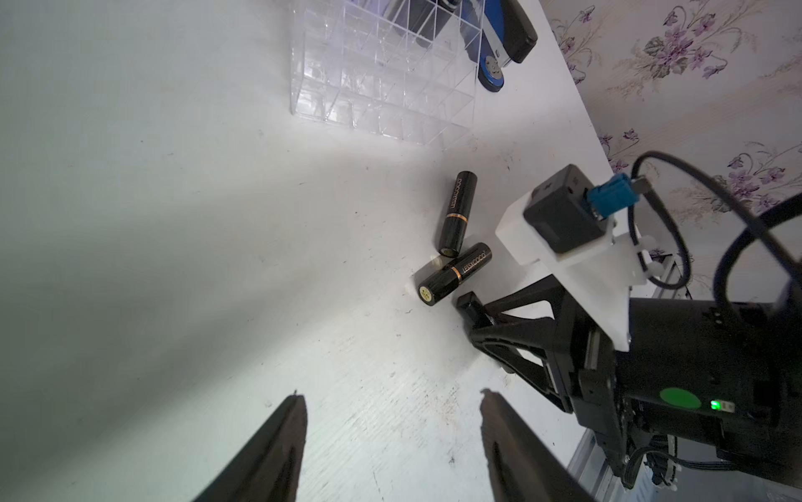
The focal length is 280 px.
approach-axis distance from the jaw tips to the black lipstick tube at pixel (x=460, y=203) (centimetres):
18
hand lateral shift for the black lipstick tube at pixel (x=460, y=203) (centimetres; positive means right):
6
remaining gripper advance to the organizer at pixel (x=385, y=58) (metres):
0.24
